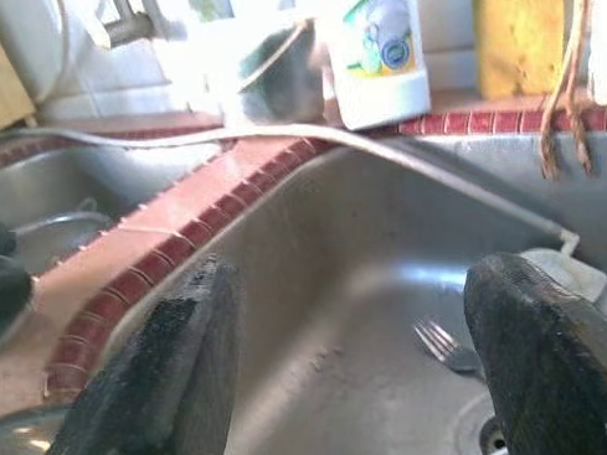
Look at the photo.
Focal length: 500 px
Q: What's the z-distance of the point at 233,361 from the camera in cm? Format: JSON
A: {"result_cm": 8.8}
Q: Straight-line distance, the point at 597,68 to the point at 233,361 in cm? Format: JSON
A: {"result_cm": 36.6}
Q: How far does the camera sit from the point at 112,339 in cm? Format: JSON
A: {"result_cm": 27.8}
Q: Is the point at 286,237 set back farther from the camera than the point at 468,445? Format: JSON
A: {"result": true}
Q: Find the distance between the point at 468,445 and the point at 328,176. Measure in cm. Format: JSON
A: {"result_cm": 24.1}
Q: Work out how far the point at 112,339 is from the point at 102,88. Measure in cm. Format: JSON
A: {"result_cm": 57.0}
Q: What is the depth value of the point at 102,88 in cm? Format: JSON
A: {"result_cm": 74.6}
